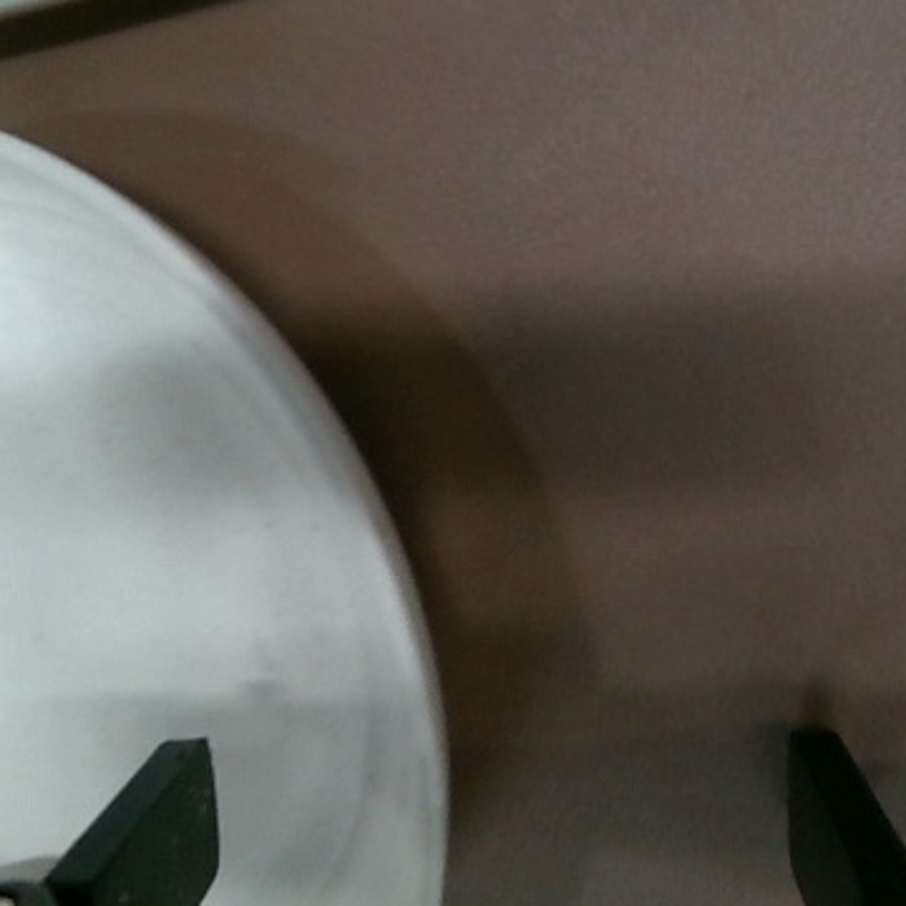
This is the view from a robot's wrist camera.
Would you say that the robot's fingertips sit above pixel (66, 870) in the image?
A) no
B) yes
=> B
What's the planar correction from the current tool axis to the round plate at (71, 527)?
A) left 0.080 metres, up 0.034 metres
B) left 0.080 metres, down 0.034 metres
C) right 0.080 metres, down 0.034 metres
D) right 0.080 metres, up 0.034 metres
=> A
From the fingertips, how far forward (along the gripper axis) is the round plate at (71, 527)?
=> 0.019 metres
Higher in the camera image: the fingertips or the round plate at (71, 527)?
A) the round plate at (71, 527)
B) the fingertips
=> A
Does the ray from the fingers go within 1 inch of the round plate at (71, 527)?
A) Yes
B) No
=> B
